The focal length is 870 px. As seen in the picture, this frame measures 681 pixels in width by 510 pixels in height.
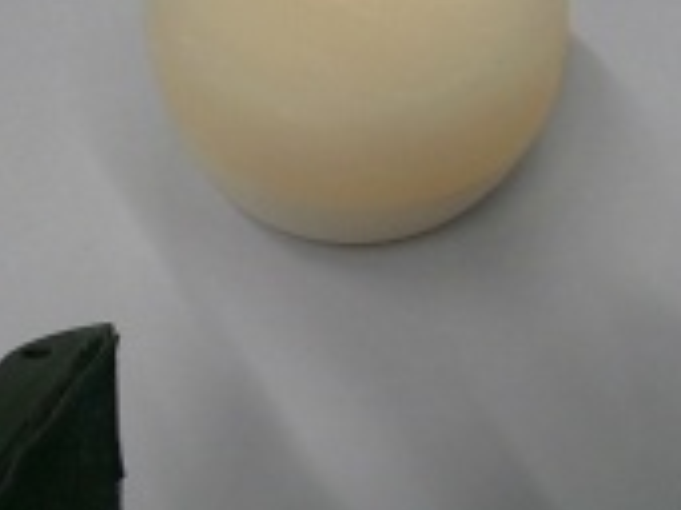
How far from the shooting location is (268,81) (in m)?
0.126

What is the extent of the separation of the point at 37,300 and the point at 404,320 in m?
0.062

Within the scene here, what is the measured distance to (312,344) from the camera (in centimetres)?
14.0

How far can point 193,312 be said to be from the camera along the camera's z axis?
0.469 ft

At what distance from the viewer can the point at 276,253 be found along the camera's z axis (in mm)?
148

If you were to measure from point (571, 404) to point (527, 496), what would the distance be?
16 mm

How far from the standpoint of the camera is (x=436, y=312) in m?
0.141

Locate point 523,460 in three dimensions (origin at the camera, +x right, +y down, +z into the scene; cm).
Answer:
(2.8, 3.1, 13.0)

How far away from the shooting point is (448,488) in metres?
0.128

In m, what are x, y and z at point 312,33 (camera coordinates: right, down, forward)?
(-0.004, -0.031, 0.126)

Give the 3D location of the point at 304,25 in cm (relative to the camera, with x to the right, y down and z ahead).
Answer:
(-0.5, -3.3, 12.6)

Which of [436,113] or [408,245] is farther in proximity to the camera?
[408,245]

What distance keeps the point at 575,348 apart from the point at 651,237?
2.4 centimetres

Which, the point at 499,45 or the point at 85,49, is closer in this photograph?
the point at 499,45

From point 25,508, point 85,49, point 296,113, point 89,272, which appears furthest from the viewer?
point 85,49

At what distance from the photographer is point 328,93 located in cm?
12.5

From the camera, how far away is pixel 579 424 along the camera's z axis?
0.132 meters

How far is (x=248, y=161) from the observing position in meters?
0.130

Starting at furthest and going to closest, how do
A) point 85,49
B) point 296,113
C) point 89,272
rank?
point 85,49 → point 89,272 → point 296,113

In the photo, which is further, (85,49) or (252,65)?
(85,49)

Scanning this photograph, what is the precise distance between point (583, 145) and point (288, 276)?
57 millimetres

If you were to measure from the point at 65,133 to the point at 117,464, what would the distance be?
0.087 metres

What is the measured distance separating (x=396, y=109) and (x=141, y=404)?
0.061m
